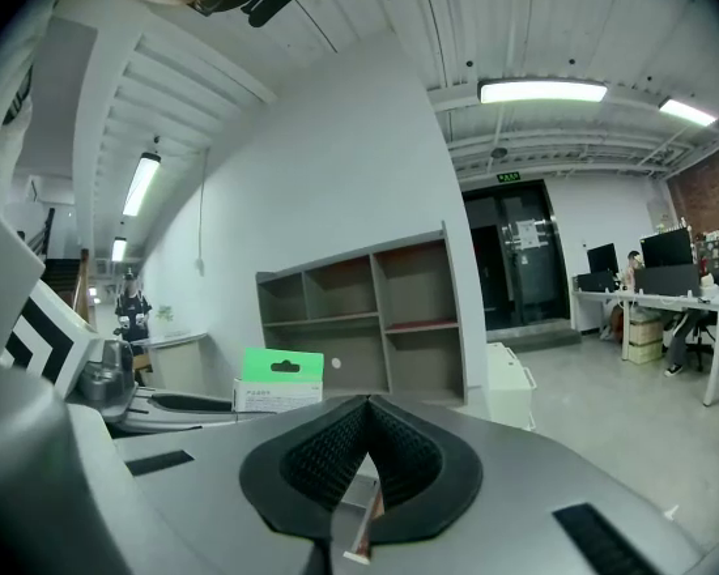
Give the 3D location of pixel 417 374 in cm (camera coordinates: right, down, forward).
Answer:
(22.7, 34.4, 71.8)

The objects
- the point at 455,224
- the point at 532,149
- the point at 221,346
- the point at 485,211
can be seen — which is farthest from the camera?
the point at 485,211

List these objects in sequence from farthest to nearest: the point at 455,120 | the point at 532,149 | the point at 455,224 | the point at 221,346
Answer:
the point at 532,149 → the point at 455,120 → the point at 221,346 → the point at 455,224

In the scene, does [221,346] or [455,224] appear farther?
[221,346]

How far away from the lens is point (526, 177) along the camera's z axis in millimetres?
2313

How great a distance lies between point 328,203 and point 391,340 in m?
0.670

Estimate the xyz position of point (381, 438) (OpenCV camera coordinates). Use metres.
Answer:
(0.011, 0.081, 0.090)

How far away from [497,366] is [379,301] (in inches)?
39.78

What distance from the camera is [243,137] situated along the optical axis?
122.4cm

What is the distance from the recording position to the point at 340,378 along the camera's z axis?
2.868ft

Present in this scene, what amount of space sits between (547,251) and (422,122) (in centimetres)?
313.0

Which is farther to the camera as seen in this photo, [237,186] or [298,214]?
[237,186]

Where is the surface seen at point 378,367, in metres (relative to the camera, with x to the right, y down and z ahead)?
(0.077, 0.340, 0.793)

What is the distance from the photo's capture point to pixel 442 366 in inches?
26.69

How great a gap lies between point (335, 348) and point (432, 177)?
839 millimetres

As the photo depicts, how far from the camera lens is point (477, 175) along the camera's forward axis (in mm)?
2341

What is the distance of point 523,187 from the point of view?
243.6 cm

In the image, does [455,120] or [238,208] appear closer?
[238,208]

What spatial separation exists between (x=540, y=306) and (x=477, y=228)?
1635 mm

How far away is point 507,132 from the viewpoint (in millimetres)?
1562

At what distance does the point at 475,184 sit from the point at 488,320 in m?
2.164

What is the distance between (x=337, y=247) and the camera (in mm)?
867

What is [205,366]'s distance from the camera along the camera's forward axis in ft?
4.871
